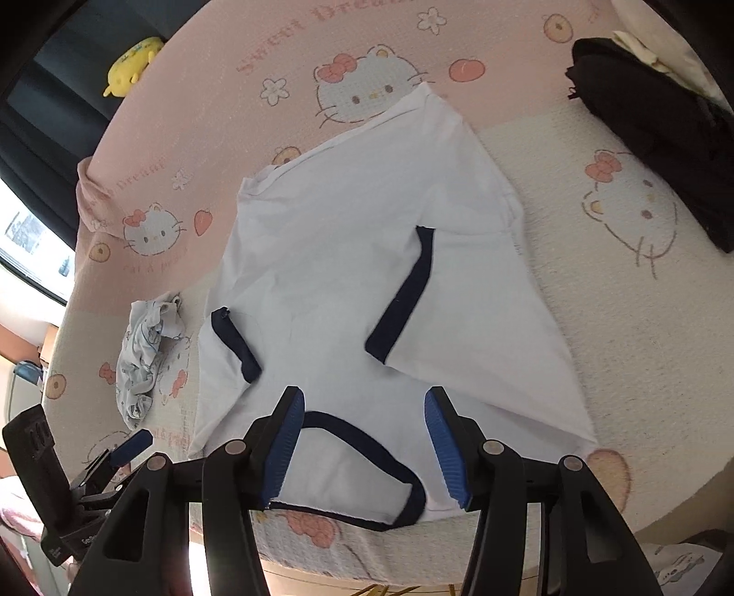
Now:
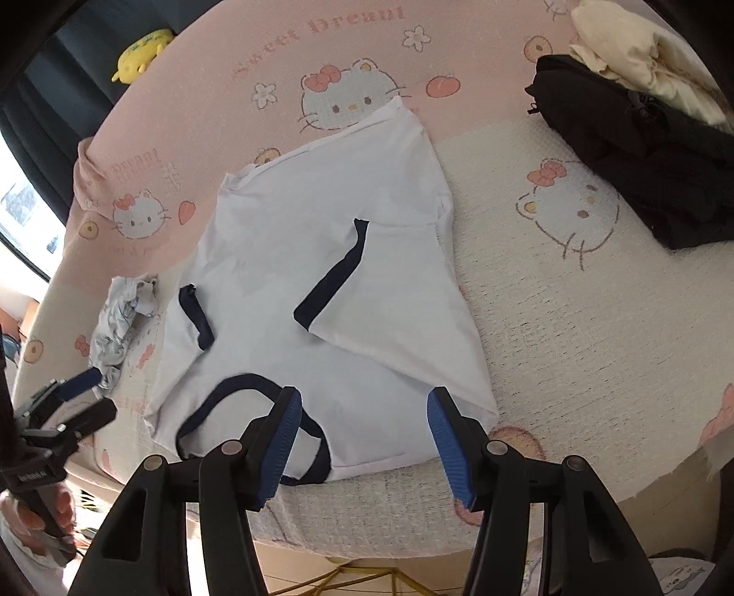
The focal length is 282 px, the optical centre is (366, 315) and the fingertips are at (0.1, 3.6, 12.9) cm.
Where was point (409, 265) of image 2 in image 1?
[490, 281]
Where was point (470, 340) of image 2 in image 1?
[567, 364]
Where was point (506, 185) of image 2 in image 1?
[567, 181]
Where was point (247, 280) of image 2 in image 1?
[292, 301]
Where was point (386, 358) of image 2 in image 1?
[477, 390]
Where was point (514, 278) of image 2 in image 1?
[595, 291]
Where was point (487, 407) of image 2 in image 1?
[584, 435]
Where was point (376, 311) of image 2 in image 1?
[461, 336]
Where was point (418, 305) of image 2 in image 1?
[507, 328]
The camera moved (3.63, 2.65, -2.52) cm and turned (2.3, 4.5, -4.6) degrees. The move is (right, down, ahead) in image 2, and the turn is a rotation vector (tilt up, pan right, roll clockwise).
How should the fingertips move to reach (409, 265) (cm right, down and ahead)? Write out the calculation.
Same point in image 1: (490, 281)
Lens distortion: too large to triangulate
Depth by eye ≈ 19.7 cm
Right of the camera = (x - centre x) × depth / focal length = (409 - 366) × 19.7 / 282 = 3.0 cm
Down from the camera = (y - centre y) × depth / focal length = (265 - 315) × 19.7 / 282 = -3.5 cm
Offset = (right, down, depth) - fingertips = (3.0, -3.5, 19.7) - (0.1, 3.6, 12.9) = (2.9, -7.1, 6.8) cm
If I closed now, would that point be between the fingertips? no
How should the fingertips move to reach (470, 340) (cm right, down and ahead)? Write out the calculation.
Same point in image 1: (567, 364)
Lens distortion: too large to triangulate
Depth by eye ≈ 15.7 cm
Right of the camera ≈ 6.1 cm
Down from the camera ≈ 1.4 cm
Offset = (right, down, depth) - fingertips = (6.1, 1.4, 15.7) - (0.1, 3.6, 12.9) = (6.0, -2.2, 2.8) cm
If I closed now, would that point be between the fingertips? no
